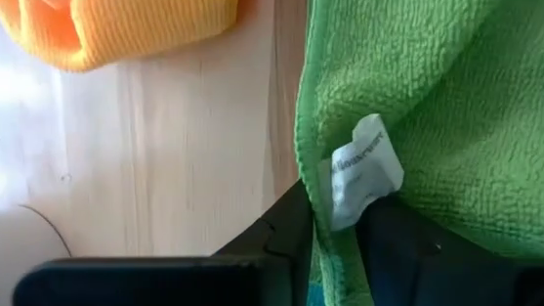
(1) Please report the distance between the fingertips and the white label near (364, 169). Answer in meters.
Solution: 0.030 meters
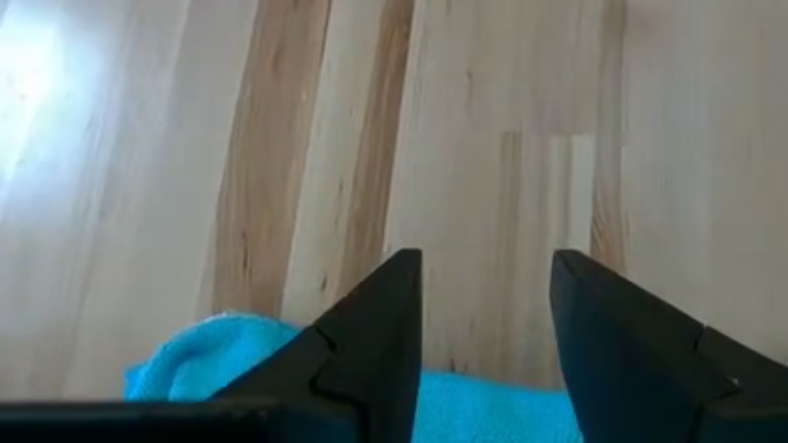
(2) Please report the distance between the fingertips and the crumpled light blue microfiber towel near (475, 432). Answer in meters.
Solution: 0.121 meters
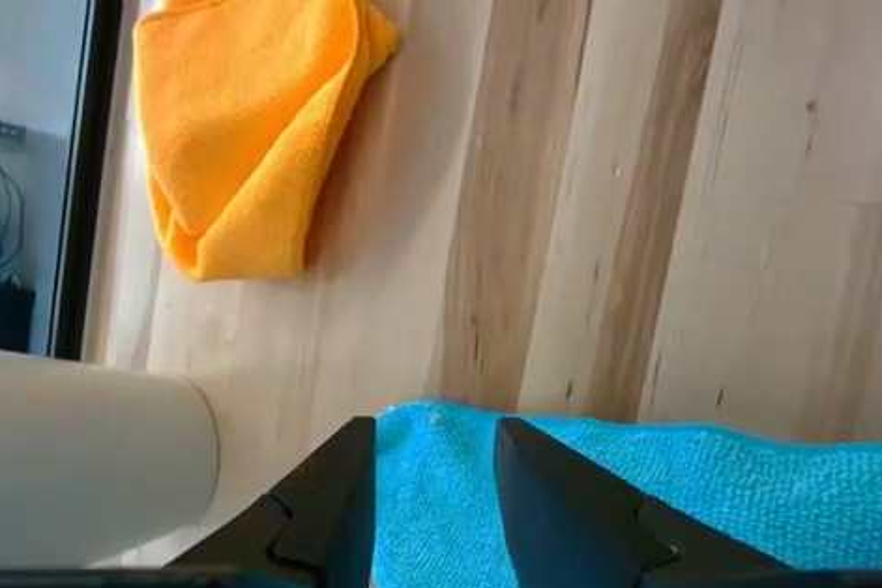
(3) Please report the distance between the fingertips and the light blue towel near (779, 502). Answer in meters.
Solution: 0.095 meters
